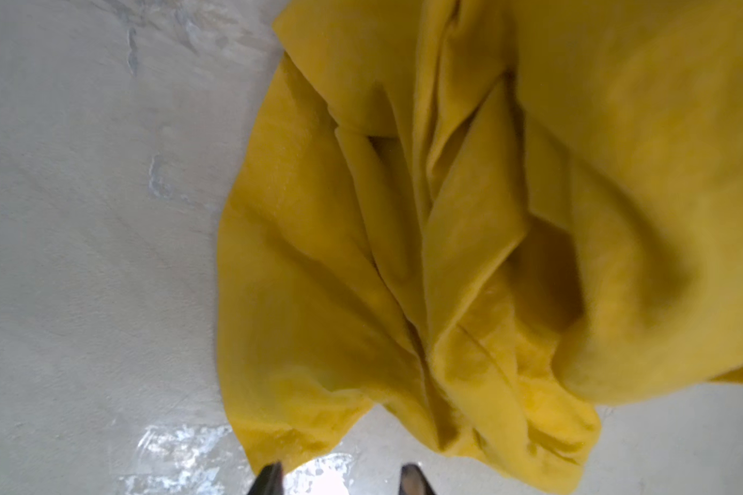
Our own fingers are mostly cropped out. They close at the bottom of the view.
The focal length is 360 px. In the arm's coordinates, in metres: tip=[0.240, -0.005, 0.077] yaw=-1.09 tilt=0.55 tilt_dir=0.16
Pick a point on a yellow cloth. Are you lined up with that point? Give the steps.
Yellow cloth: pixel (550, 205)
Where the gripper would land: (314, 425)
Gap right in the image ≈ 0.034 m
Gap up in the image ≈ 0.062 m
Image right, in the arm's axes = (cos(yaw), sin(yaw)) = (cos(-1.09), sin(-1.09)) = (0.462, -0.887)
Image up, in the arm's axes = (-sin(yaw), cos(yaw)) = (0.887, 0.462)
Move = gap right * image right + gap up * image up = 0.034 * (0.462, -0.887) + 0.062 * (0.887, 0.462) = (0.071, -0.002) m
Target = tip + move = (0.240, -0.005) + (0.071, -0.002) = (0.311, -0.007) m
Length of the move = sqrt(0.071^2 + (-0.002)^2) = 0.071 m
Lined up (within 0.02 m)? 0.071 >= 0.02, so no
